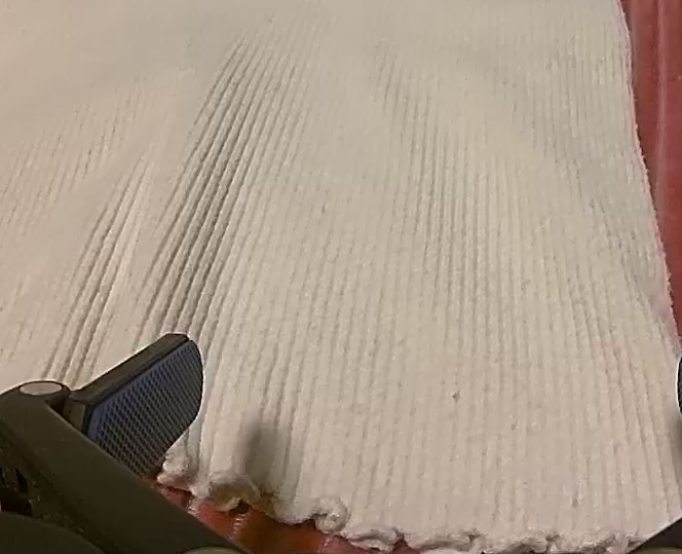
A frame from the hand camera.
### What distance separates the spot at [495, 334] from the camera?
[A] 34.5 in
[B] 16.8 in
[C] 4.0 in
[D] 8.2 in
D

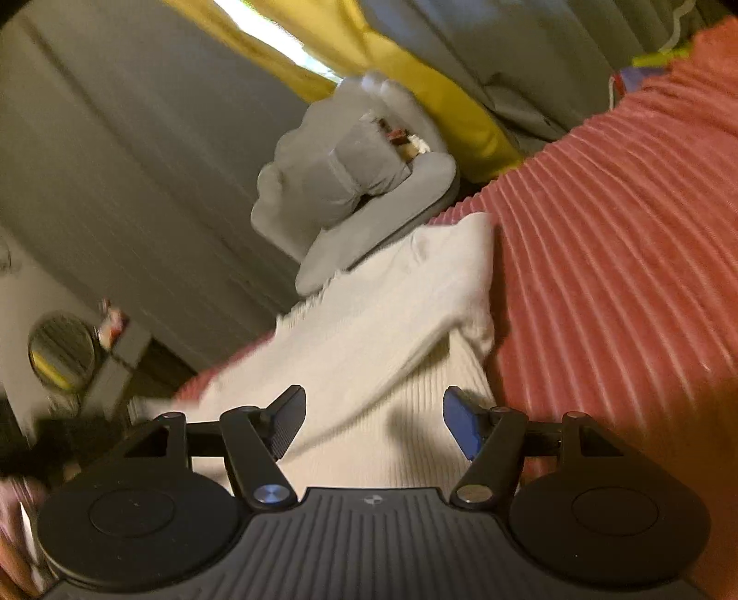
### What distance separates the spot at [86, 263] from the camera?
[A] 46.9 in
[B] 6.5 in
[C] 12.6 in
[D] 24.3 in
A

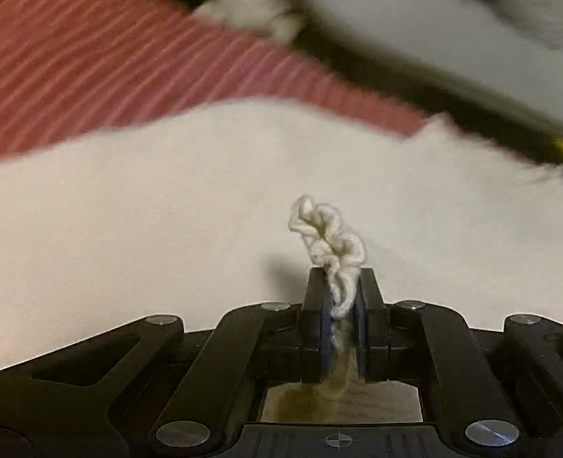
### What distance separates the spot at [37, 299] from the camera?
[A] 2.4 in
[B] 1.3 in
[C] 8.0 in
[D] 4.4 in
C

